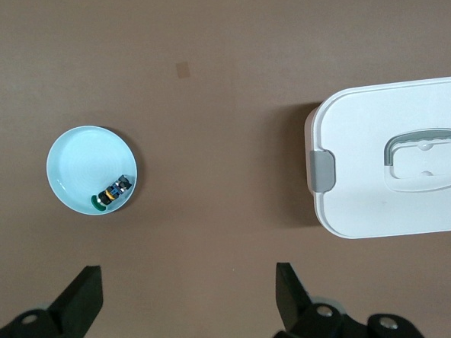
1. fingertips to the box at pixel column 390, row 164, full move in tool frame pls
Right by 11.0 in, up by 1.2 in and forward by 11.0 in.
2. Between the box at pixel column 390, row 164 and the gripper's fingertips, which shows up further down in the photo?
The gripper's fingertips.
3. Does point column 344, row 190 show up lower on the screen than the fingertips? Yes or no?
No.
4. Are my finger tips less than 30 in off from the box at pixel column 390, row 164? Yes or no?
Yes.
